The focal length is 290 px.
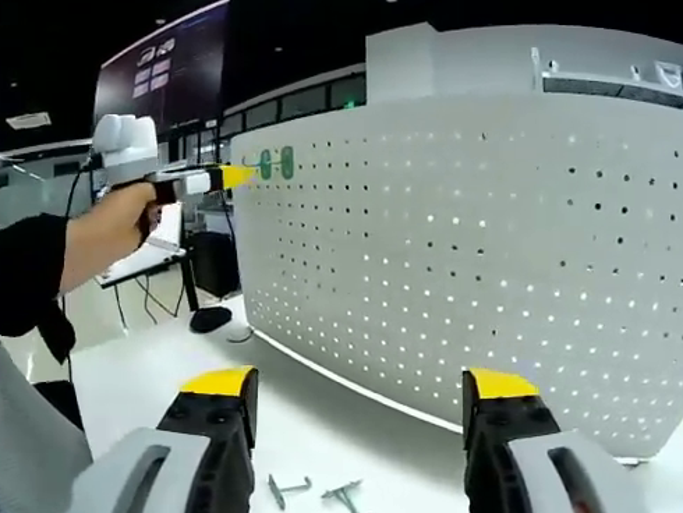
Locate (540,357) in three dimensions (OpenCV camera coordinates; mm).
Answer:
(187, 101, 223)

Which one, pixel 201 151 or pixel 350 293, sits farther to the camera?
pixel 201 151

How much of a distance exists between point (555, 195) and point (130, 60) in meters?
1.052

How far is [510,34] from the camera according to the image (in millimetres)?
1838

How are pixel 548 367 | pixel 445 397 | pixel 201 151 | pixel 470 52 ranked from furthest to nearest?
pixel 201 151 > pixel 470 52 > pixel 445 397 > pixel 548 367

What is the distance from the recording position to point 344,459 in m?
0.279

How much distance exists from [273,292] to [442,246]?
0.299m

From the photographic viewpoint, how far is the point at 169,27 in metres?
0.518

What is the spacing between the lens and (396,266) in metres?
0.309

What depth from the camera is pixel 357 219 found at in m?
0.327

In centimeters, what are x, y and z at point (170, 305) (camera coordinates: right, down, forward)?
(-155.9, 47.8, 235.2)

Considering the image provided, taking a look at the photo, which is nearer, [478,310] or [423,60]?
[478,310]

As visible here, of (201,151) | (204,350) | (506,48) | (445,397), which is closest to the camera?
(445,397)

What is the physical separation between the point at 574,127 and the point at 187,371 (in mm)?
593

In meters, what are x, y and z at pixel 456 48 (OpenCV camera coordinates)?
(1.131, -2.047, 2.217)

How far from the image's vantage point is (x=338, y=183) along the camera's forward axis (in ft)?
1.095

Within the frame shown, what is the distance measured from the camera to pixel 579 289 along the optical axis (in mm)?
190

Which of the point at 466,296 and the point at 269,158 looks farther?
the point at 269,158

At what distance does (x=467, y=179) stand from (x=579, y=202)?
0.103 m

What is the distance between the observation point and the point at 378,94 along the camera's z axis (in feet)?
8.728

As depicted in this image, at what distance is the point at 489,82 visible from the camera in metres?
2.137

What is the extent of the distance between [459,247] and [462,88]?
9.187ft

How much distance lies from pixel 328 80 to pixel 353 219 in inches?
161.29
